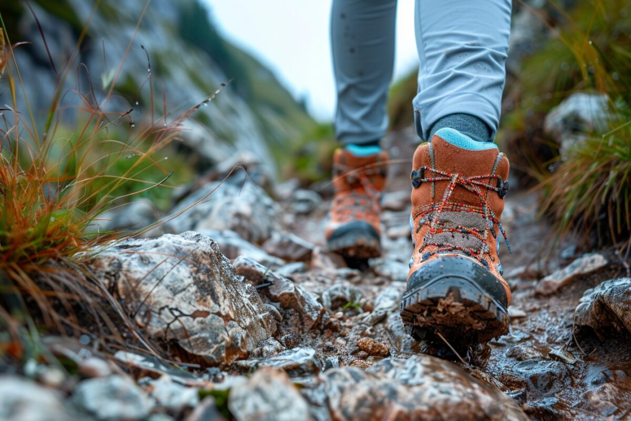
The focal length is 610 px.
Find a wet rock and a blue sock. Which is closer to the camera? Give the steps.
Wet rock: pixel (186, 294), depth: about 60.0 cm
Blue sock: pixel (464, 127), depth: about 68.1 cm
Depths: 60.0 < 68.1
Closer: wet rock
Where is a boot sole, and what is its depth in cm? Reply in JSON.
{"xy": [454, 310], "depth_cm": 58.3}
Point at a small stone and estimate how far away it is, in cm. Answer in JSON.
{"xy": [284, 294], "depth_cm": 73.9}
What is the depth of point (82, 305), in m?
0.561
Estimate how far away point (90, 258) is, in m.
0.595
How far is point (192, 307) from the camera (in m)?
0.596
